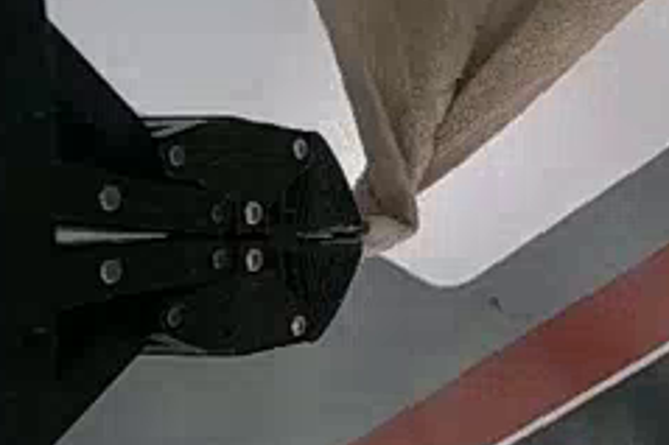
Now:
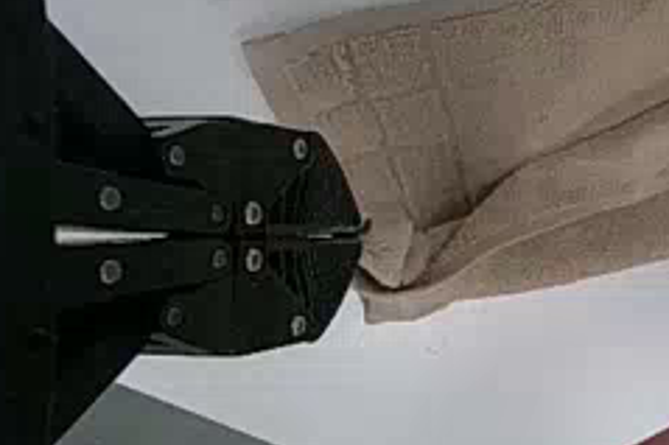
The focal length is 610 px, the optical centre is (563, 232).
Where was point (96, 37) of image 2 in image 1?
out of view
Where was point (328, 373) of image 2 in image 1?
[270, 74]
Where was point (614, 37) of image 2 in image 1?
out of view
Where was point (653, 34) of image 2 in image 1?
out of view
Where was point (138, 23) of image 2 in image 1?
out of view
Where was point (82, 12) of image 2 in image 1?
out of view
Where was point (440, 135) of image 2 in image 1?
out of view
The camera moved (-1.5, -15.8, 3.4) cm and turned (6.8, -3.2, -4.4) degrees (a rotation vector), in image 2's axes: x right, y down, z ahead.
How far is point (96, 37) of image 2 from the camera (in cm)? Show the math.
Same point in image 1: out of view, so can't triangulate
Depth by eye ≈ 22.5 cm
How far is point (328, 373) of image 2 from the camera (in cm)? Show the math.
Same point in image 1: (270, 74)
Lens distortion: small
Corrected for the turn = (270, 74) rotated by (-6.8, 3.2, 4.4) degrees = (327, 133)
Disparity in y = 133 − 373 = -240 px
Pixels from centre = 133 − 232 = -99 px
Depth = (focal length × move down − pixels from centre × move ahead) / disparity = (610 × (-15.8) − (-99) × 3.4) / (-240) = (-9638 − (-336.6)) / (-240) = -9301.4 / (-240) = 38.8 cm
